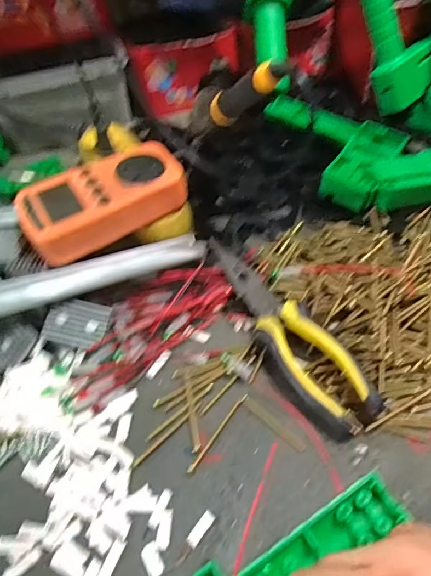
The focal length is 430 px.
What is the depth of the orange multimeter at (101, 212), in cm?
35.8
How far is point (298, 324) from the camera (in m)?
0.308
